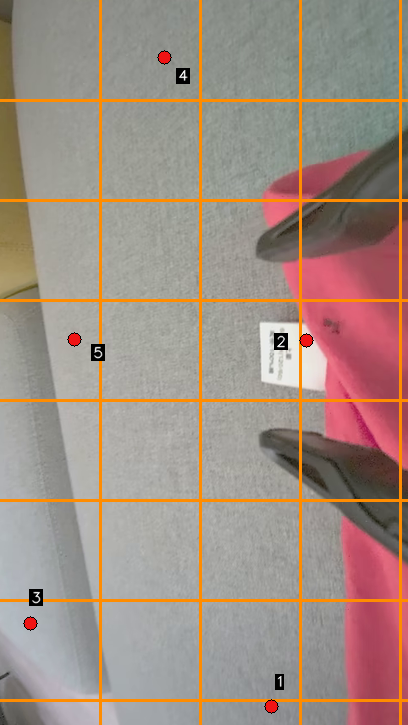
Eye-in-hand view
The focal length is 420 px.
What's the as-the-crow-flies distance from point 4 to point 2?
162 millimeters
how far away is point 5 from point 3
448 millimeters
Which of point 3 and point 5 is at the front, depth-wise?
Point 5
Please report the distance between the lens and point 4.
207 millimeters
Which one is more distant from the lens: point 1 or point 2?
Point 1
